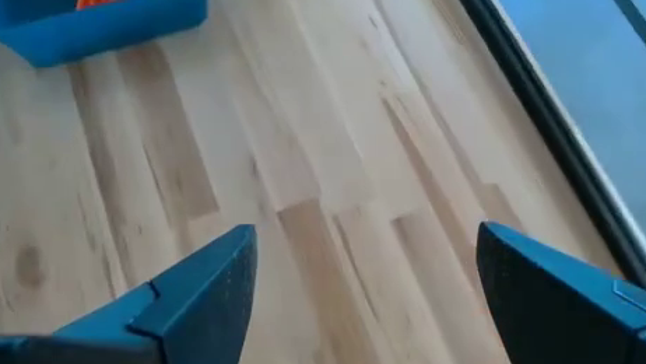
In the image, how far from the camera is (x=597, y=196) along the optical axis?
1.437 ft

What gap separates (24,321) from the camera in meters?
0.352

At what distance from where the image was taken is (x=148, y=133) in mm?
410

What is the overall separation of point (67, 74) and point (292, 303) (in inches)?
11.51

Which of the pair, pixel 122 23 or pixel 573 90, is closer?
pixel 122 23

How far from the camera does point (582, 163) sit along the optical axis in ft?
1.482

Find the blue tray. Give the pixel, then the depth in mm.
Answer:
(125, 14), 385 mm

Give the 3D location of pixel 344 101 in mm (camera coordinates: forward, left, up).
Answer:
(445, -22, 80)

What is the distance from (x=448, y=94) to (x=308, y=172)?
171 mm

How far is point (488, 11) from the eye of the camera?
490 millimetres

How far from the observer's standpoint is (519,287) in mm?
87

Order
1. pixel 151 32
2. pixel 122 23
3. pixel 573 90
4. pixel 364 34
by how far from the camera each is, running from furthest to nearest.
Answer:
pixel 573 90
pixel 364 34
pixel 151 32
pixel 122 23

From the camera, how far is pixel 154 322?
0.205 feet

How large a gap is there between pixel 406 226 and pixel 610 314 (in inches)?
13.97

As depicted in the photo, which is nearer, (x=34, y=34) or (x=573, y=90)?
(x=34, y=34)

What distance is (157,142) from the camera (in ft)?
1.338

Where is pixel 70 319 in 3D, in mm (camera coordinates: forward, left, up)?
(357, 196, -107)

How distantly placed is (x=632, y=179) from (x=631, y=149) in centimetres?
11.3
